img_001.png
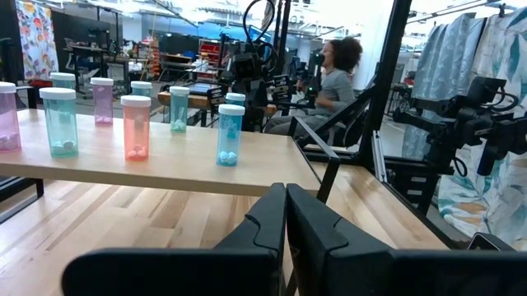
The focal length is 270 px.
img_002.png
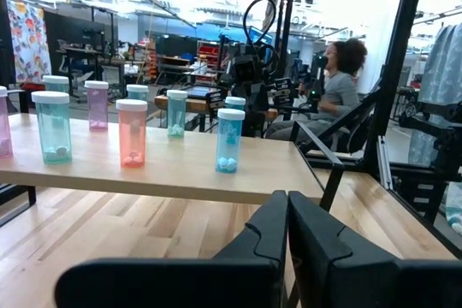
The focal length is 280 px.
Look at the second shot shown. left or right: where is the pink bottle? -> left
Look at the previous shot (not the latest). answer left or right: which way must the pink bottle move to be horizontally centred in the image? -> right
